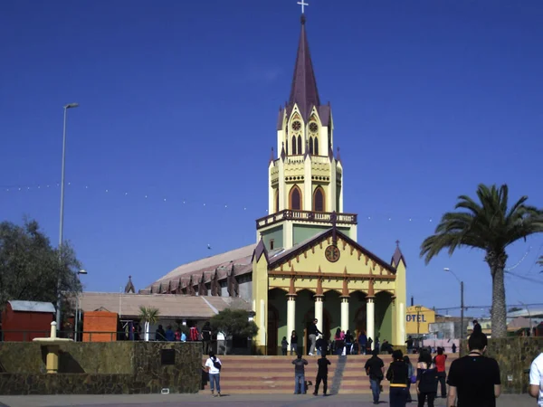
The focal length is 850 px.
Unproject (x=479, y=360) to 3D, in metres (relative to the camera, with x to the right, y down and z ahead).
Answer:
(2.15, 1.63, 8.76)

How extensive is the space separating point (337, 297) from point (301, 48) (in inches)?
736

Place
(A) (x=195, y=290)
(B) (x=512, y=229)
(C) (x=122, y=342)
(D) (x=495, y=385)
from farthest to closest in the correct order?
(A) (x=195, y=290)
(B) (x=512, y=229)
(C) (x=122, y=342)
(D) (x=495, y=385)

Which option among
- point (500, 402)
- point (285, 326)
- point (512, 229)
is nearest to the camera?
point (500, 402)

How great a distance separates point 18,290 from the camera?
38.1 m

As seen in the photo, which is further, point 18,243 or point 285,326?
point 285,326

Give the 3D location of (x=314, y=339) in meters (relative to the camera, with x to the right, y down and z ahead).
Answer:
(2.13, 6.76, 42.00)

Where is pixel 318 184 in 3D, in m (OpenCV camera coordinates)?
(3.32, -1.39, 60.31)

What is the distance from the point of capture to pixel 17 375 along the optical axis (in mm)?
24797

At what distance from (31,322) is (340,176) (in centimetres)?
3309

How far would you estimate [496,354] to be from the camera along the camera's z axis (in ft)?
90.3

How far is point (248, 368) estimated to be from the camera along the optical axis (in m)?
32.6

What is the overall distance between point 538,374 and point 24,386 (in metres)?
18.7

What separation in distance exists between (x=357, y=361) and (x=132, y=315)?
1982 centimetres

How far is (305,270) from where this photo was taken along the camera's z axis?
54562 millimetres

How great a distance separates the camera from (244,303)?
54406 mm

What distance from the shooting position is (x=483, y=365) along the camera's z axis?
8.73 m

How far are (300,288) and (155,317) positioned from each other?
9.79 meters

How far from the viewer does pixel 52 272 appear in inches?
1521

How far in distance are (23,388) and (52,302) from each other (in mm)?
14250

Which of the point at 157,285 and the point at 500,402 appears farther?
the point at 157,285

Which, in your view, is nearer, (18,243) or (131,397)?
(131,397)

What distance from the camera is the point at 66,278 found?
39844mm
